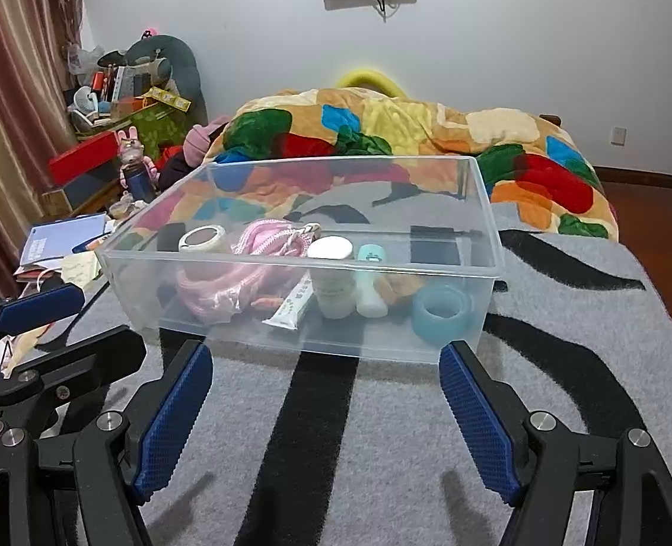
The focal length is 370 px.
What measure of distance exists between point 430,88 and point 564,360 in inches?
64.18

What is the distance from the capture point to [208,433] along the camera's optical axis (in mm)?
182

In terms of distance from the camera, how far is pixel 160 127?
1515mm

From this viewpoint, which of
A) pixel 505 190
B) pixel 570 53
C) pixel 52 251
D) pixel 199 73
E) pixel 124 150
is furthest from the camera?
pixel 199 73

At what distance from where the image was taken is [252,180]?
33.2 cm

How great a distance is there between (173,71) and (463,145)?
5.097 ft

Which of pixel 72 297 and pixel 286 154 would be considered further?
pixel 286 154

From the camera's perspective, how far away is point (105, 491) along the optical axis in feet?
0.164

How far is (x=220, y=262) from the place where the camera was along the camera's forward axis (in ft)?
0.632

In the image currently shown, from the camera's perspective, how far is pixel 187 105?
5.144 feet

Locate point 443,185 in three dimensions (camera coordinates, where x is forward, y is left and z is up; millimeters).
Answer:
(295, -91, 73)

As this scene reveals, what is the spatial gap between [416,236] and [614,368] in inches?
7.97

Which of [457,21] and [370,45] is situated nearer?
[457,21]

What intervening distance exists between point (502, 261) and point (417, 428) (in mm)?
93

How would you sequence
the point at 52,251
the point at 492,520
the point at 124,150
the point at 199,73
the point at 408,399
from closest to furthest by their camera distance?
the point at 492,520 < the point at 408,399 < the point at 52,251 < the point at 124,150 < the point at 199,73

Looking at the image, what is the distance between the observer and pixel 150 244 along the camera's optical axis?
0.876 ft

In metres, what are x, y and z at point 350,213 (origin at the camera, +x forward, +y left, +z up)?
(0.332, -0.013, 0.054)

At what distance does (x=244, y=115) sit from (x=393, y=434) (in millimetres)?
781

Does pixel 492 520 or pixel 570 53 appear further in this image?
pixel 570 53

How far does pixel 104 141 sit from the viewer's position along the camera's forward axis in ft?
3.403

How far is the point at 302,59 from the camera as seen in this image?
1535 mm

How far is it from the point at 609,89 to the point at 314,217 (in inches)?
71.33

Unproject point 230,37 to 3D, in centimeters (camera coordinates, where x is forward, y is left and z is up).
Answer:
(150.1, 52.1, 117.1)
